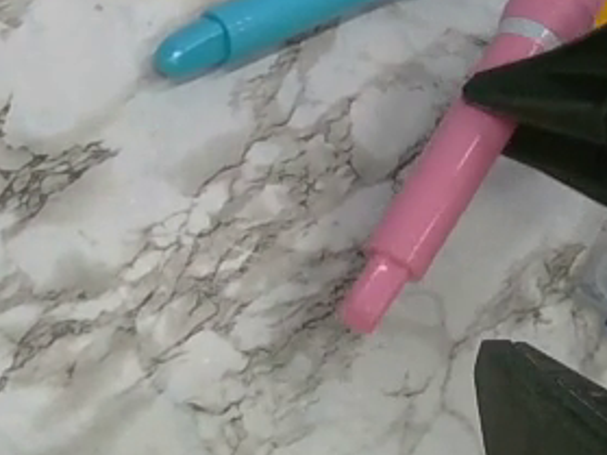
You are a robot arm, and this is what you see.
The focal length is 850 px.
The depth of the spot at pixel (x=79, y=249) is 41.2 cm.
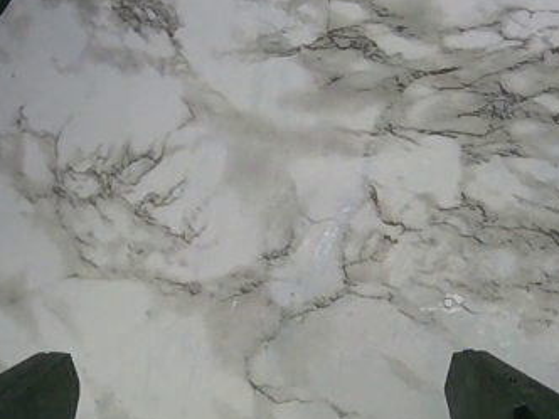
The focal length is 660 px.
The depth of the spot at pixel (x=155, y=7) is 40.4 cm.
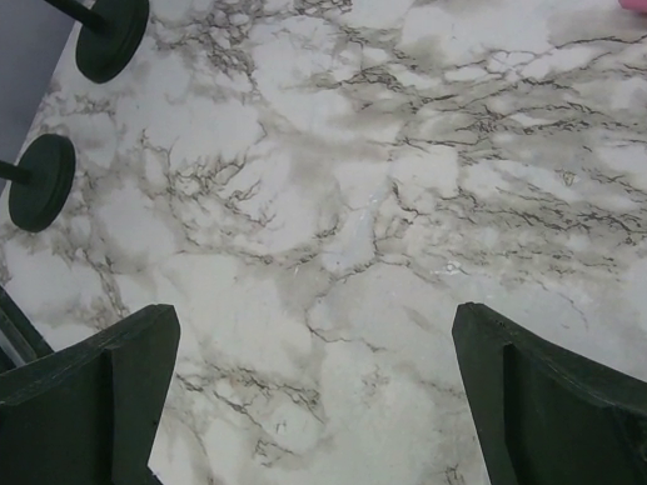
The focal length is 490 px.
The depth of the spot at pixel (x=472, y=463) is 22.3 cm.
